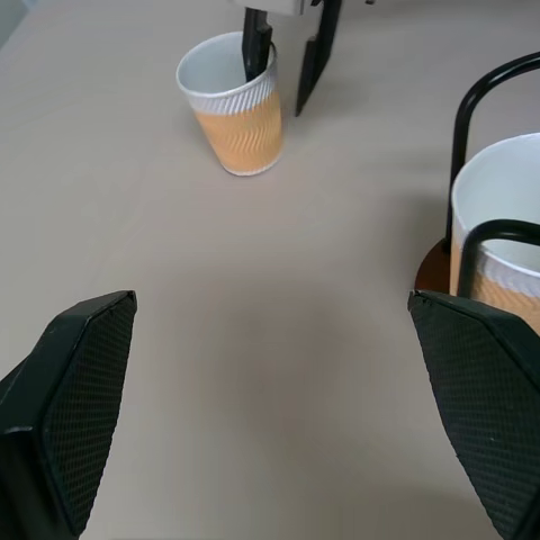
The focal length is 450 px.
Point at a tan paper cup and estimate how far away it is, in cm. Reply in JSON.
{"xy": [236, 109], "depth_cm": 30.2}
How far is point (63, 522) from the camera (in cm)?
6.6
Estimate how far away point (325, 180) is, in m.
0.333
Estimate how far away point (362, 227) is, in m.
0.301
